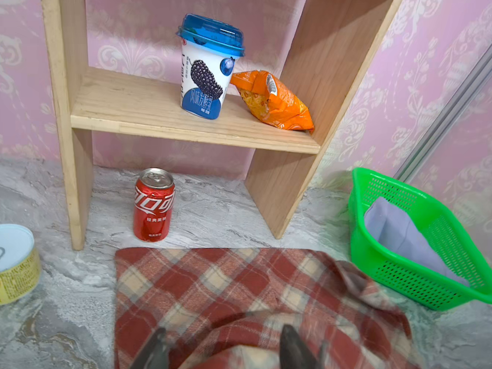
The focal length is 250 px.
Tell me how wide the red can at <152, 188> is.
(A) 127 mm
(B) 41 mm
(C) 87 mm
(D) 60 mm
D
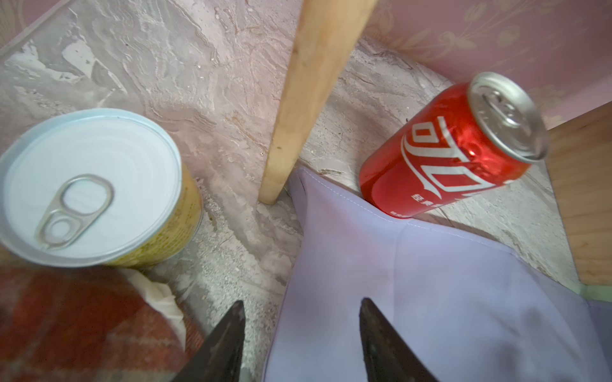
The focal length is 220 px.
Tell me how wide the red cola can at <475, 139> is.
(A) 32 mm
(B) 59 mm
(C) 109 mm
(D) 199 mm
B
